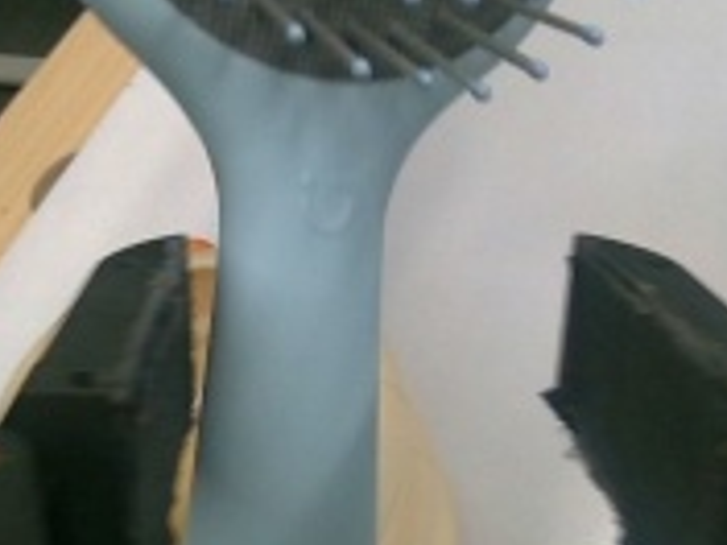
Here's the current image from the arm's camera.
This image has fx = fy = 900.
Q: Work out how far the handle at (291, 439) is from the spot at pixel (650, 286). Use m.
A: Around 0.043 metres.
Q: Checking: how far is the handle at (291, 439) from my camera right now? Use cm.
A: 10.5 centimetres, roughly.
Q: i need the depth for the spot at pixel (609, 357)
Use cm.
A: Roughly 9.3 centimetres.
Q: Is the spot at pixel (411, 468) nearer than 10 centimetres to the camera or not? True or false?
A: False
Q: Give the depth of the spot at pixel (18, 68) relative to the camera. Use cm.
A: Around 172.9 centimetres.
